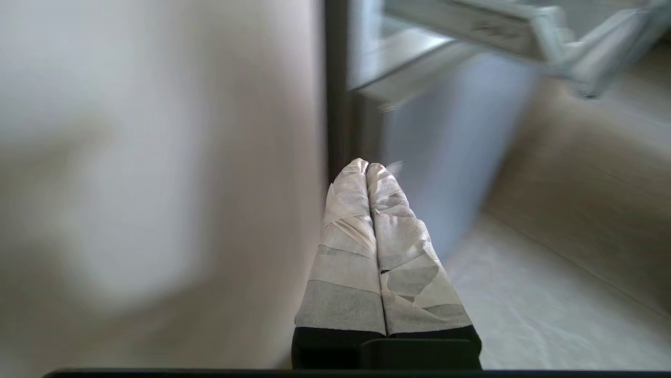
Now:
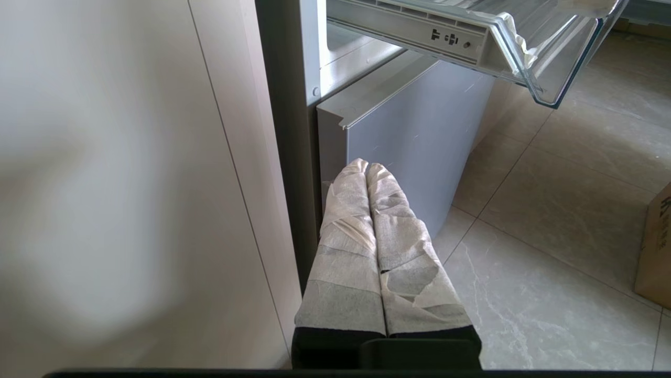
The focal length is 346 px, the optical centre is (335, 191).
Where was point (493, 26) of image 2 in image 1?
[535, 18]
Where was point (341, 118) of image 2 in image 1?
[382, 103]
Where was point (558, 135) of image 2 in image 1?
[597, 146]
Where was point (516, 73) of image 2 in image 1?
[557, 64]
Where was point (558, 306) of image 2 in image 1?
[584, 319]
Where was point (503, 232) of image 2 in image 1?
[531, 239]
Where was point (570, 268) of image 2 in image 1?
[599, 281]
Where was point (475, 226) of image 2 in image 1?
[502, 231]
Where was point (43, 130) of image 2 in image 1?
[134, 87]
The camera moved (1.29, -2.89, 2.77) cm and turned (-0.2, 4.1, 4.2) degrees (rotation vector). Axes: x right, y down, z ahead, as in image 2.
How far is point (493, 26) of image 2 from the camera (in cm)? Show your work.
Same point in image 1: (535, 18)
Lens distortion: small
Corrected for the turn = (535, 18) rotated by (0.2, -4.1, -4.2) degrees = (491, 10)
Shift in y = 10 - 26 = -16 px
Pixels from centre = 10 - 191 = -181 px
Depth = (focal length * move down - pixels from centre * move ahead) / shift = (346 * (-2.89) - (-181) * 2.77) / (-16) = (-999.94 - (-501.37)) / (-16) = -498.57 / (-16) = 31.2 cm
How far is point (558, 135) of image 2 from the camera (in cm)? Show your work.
Same point in image 1: (597, 146)
Lens distortion: small
Corrected for the turn = (597, 146) rotated by (0.2, -4.1, -4.2) degrees = (556, 130)
Shift in y = 130 - 135 = -5 px, too small to triangulate
Estimated depth ≈ 164.2 cm
